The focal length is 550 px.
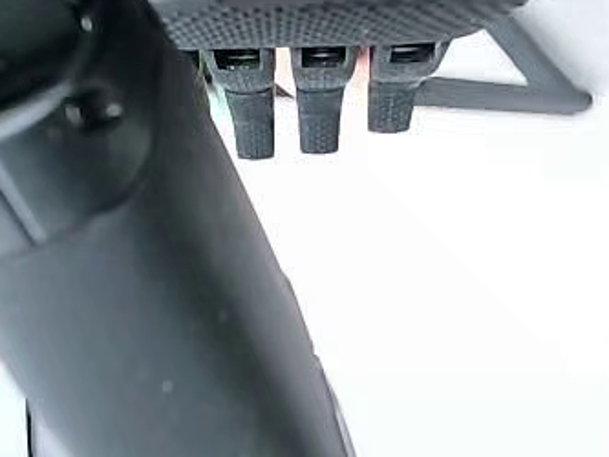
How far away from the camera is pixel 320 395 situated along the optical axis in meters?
0.091

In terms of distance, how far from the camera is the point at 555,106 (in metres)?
0.666

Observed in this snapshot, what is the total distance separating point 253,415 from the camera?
0.077 metres

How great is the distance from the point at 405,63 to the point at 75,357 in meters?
0.101

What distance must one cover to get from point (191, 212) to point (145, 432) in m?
0.029

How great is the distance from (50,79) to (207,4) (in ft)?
0.081

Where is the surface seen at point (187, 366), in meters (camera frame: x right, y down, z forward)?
(-0.014, 0.017, 0.067)

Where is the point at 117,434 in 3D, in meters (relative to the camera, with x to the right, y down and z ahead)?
(-0.024, 0.026, 0.068)

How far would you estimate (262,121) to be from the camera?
0.521 feet

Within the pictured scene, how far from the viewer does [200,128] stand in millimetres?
63

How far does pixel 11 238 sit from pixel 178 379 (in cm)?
2.6

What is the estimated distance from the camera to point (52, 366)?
6.2cm

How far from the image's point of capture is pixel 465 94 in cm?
62.2

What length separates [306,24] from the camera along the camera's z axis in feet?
0.249

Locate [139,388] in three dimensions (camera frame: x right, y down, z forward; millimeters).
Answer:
(-20, 19, 65)

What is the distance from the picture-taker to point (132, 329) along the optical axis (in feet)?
0.200

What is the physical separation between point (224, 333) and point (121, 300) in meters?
0.015
